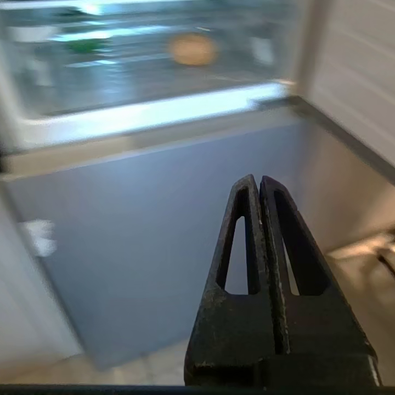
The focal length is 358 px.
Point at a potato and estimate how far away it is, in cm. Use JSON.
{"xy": [193, 48], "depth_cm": 62.6}
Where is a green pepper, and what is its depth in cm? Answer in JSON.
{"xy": [87, 46], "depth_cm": 54.8}
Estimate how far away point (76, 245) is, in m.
0.691
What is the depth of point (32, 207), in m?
0.597
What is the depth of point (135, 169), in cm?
63.4
